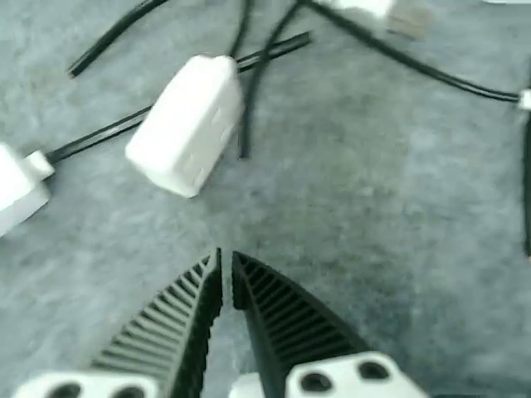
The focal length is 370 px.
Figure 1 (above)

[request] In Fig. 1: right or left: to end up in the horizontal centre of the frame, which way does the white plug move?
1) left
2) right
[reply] 2)
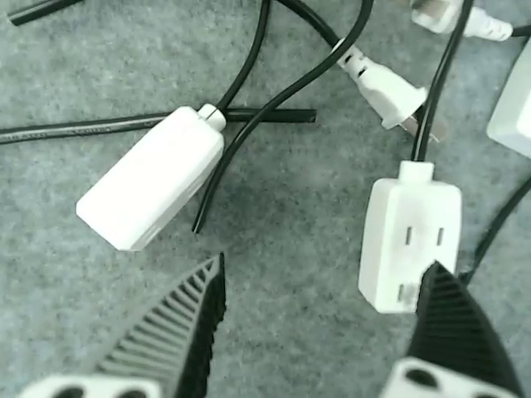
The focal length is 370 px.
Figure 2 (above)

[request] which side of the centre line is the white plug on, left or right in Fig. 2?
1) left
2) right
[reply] 2)
